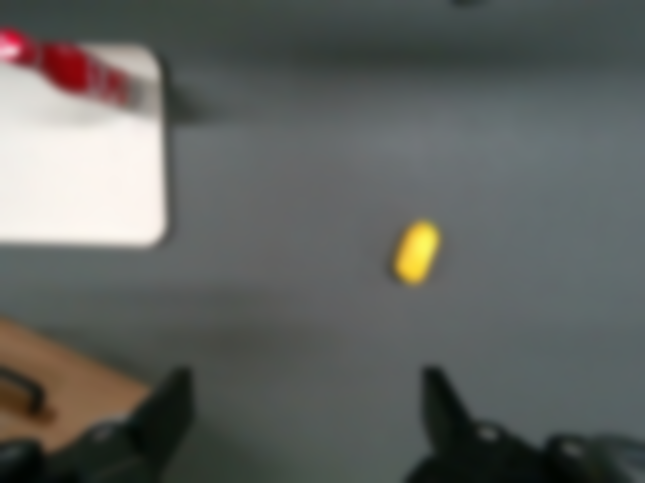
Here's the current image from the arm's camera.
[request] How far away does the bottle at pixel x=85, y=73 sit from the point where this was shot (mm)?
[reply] 412 millimetres
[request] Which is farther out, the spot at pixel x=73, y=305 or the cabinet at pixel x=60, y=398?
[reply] the spot at pixel x=73, y=305
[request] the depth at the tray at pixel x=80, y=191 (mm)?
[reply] 542 millimetres
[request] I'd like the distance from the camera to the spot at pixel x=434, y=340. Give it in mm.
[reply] 575 millimetres
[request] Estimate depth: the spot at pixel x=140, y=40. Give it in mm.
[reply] 513 millimetres
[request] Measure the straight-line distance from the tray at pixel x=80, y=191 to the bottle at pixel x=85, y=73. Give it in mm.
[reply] 192 millimetres
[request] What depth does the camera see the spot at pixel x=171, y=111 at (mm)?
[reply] 526 millimetres
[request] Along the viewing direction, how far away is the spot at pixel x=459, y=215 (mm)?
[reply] 546 millimetres
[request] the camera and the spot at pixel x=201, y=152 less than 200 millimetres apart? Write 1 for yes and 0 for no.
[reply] 0
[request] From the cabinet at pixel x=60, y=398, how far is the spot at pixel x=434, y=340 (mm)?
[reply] 506 millimetres
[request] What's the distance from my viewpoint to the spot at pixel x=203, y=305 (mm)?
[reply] 567 millimetres
